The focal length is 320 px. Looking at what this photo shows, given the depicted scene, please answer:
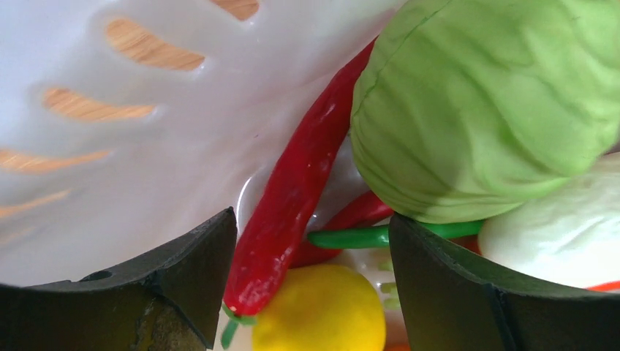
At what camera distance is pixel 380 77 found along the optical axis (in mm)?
112

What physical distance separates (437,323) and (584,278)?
88 millimetres

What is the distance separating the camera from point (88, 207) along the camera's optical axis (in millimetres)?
207

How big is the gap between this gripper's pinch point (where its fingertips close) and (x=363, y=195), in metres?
0.04

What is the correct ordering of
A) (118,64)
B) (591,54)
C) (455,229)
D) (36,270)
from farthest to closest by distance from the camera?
(36,270), (118,64), (455,229), (591,54)

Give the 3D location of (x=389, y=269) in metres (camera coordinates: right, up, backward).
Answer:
(0.047, -0.058, -0.200)

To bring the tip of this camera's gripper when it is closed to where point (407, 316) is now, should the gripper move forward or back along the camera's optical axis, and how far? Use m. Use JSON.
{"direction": "back", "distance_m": 0.033}

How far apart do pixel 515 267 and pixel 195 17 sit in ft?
0.66

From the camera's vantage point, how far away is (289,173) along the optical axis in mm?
156

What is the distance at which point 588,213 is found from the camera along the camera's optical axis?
127mm

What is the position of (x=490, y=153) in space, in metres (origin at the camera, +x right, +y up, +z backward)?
(0.053, 0.008, -0.095)

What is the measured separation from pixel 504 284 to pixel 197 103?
0.17 metres

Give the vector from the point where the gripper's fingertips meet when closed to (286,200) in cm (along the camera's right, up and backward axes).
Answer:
(-1.3, 0.7, -0.6)

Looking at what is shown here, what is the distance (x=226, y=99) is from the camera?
18.2cm

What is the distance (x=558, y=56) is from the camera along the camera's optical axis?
0.273 ft

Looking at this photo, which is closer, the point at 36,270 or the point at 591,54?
the point at 591,54

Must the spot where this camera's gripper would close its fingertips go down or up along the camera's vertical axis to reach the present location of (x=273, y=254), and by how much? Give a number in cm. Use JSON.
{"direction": "down", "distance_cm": 2.1}

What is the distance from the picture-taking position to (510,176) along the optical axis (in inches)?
3.85

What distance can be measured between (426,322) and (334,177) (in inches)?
4.03

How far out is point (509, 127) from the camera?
9.1 cm

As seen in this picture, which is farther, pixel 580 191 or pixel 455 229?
pixel 455 229

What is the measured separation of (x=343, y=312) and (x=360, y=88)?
10.9cm

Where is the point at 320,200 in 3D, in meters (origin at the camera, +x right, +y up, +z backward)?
(0.003, -0.013, -0.189)

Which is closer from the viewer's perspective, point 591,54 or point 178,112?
point 591,54

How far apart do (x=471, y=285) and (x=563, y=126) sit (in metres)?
0.06

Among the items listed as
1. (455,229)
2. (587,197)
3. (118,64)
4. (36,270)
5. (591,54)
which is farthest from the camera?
(36,270)

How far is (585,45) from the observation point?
8.2cm
